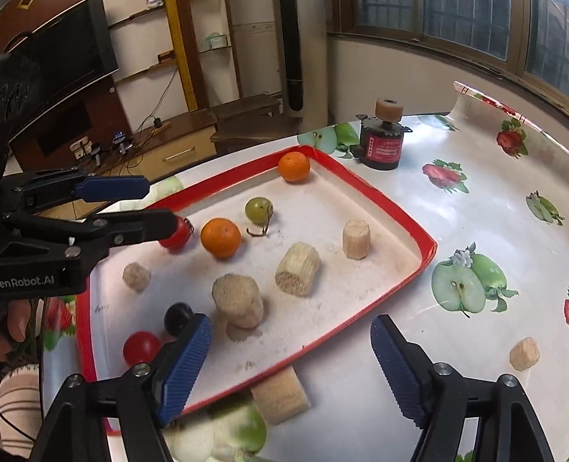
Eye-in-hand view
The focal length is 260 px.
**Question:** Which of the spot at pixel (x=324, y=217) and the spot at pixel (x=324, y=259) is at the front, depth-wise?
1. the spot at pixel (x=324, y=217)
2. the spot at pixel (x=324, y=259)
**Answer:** 2

